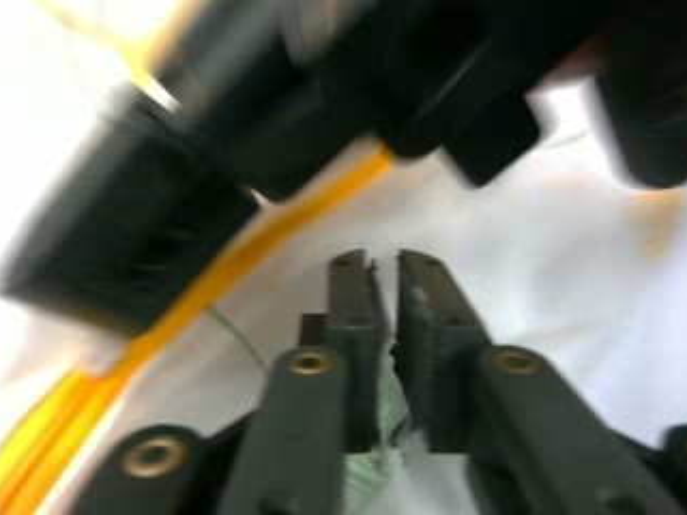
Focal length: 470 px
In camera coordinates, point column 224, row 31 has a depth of 2.1 inches.
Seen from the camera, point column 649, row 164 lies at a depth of 4.3 inches.
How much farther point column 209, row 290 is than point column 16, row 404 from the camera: 0.9 inches.
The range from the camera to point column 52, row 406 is 3.7 inches.
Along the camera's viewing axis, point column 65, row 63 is 6.4 inches out.
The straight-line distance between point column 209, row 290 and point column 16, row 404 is 1.8 inches.
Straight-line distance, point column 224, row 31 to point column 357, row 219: 3.8 inches.
